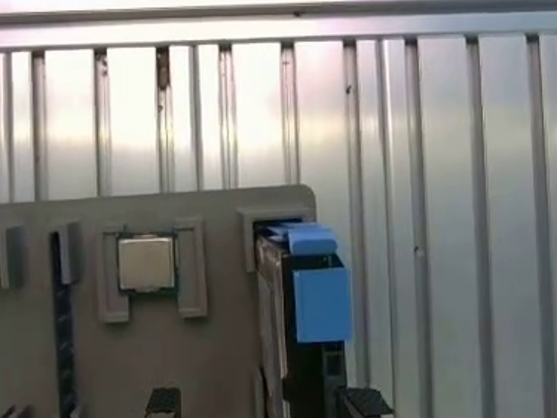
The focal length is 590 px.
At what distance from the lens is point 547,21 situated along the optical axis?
0.39m

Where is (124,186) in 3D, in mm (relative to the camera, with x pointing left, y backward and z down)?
(98, -365, -14)

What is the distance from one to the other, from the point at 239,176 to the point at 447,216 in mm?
135

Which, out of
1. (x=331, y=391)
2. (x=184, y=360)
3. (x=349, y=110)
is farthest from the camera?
(x=349, y=110)

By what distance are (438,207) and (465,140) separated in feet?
0.15

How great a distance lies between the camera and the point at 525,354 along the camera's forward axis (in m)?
0.39

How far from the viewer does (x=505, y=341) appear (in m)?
0.39

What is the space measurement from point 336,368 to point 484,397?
8.26 inches

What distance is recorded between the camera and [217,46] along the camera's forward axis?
37.1 cm

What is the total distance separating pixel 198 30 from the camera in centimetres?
36.9

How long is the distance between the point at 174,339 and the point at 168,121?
138mm

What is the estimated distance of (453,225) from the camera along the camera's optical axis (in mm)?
388

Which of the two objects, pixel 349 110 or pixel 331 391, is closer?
pixel 331 391

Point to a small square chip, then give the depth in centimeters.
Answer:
(144, 262), 34.7 centimeters

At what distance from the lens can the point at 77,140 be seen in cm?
36.3

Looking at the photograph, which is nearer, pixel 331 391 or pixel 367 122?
pixel 331 391

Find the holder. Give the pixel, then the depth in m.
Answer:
(226, 222), 0.363 m

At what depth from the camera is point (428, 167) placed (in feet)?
1.27

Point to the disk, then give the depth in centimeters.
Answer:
[318,296], 21.6 centimeters

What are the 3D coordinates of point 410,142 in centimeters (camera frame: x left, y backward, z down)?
(-8.5, -38.8, -4.4)
